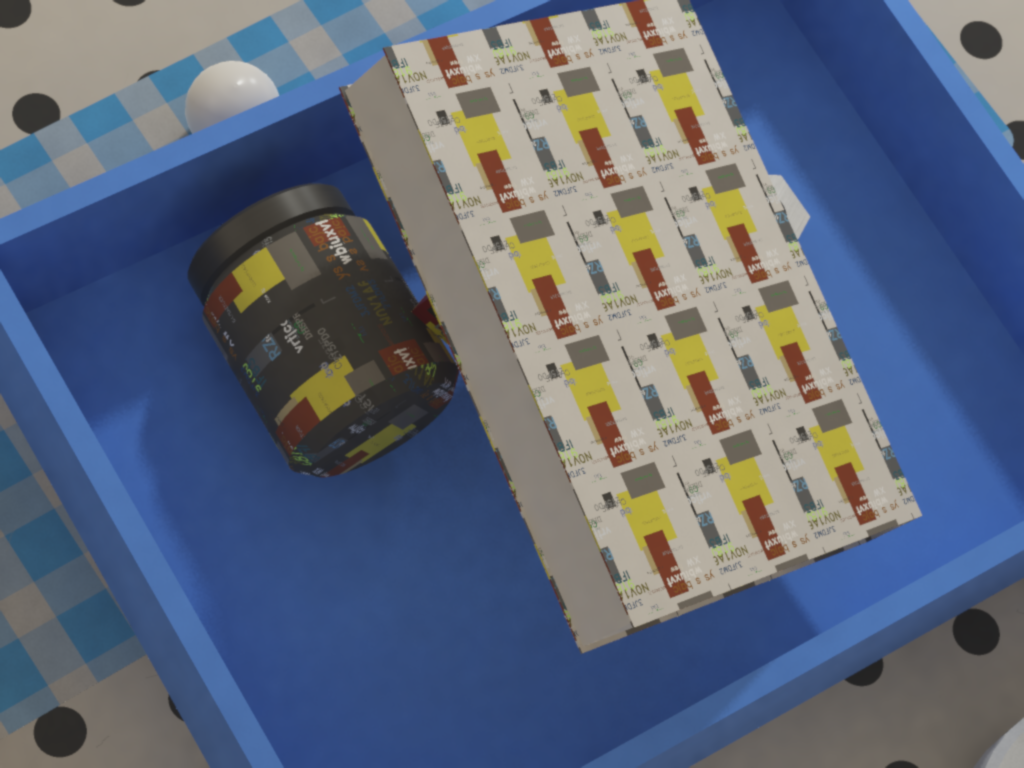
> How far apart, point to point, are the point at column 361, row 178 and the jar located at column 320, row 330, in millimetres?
132mm.
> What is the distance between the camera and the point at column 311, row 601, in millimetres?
1057mm.
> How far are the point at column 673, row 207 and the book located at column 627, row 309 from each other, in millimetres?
54mm.
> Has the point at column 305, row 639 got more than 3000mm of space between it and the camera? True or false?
False.
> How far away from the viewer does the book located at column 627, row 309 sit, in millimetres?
993mm.
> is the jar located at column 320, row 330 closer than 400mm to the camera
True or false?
False.
